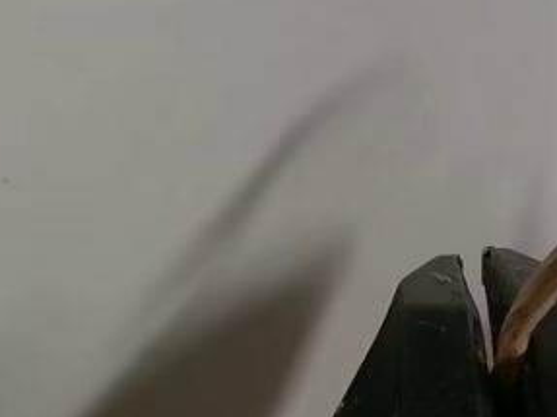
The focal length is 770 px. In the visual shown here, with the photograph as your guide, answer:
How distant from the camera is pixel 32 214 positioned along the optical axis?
0.074 m

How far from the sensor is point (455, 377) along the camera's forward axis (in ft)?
0.221

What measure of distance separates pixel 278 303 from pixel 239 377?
0.43 inches

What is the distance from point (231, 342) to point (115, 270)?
0.84 inches

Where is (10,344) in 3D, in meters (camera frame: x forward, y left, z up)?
(0.074, 0.024, -0.012)

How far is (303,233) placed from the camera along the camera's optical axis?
10.6 cm

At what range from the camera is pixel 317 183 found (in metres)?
0.107

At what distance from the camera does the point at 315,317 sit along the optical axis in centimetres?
11.1

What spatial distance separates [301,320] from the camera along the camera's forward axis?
0.109 meters

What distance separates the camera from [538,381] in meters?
0.066

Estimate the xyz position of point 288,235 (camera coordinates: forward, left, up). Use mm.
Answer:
(103, -2, -4)

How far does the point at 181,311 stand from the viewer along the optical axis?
8.9 centimetres

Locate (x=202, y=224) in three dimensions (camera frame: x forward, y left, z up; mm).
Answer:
(90, 8, -2)

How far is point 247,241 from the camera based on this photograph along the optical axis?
9.7 cm

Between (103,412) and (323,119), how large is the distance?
47mm
